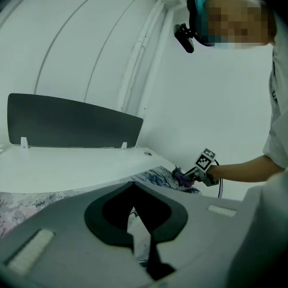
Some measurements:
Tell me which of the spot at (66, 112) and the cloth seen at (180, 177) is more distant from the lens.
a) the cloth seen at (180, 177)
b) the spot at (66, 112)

a

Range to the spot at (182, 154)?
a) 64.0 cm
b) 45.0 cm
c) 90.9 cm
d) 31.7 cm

a

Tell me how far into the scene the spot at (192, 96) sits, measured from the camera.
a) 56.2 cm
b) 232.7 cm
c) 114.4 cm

a

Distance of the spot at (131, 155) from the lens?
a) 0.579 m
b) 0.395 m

a

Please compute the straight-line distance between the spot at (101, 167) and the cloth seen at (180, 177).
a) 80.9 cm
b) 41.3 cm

b

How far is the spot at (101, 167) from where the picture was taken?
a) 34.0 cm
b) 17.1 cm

a

